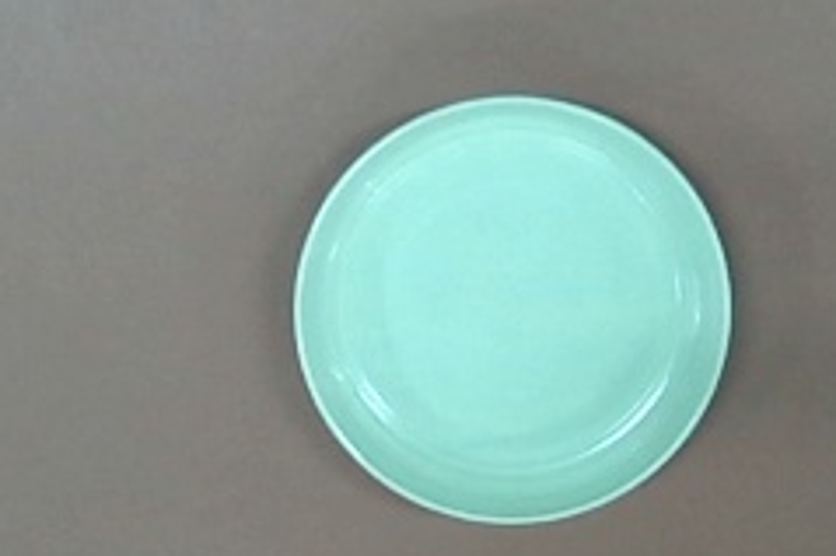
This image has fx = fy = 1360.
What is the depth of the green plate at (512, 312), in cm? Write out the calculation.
Real size ≈ 20.0 cm
Opposite edges: (295, 311), (729, 311)
Size in the image = 729 − 295 = 434 px
Distance = focal length × real size ÷ size in the image = 1360 × 20.0 ÷ 434 = 62.7 cm
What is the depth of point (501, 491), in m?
0.649
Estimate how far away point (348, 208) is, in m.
0.623
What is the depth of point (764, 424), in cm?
66.1
